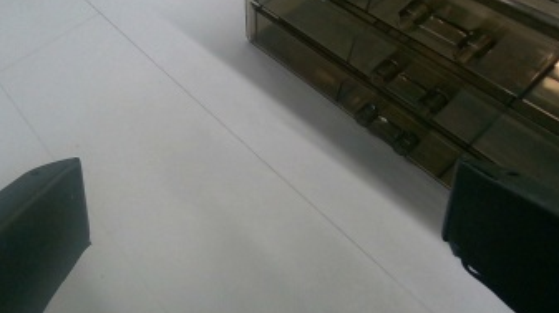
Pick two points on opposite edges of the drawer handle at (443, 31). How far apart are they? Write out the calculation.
Actual span ≈ 3.4 cm
Endpoints: (400, 11), (485, 52)
Span in pixels = √((485 − 400)² + (52 − 11)²) = 94 px
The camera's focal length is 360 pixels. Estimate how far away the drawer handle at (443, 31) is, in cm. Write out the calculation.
Distance from the camera = focal length × actual span ÷ span in pixels = 360 × 3.4 ÷ 94 = 13.0 cm
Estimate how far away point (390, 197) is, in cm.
19.4
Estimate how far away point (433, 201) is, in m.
0.19
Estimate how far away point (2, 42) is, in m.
0.28
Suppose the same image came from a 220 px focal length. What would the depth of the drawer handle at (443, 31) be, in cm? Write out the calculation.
Distance from the camera = focal length × actual span ÷ span in pixels = 220 × 3.4 ÷ 94 = 8.0 cm
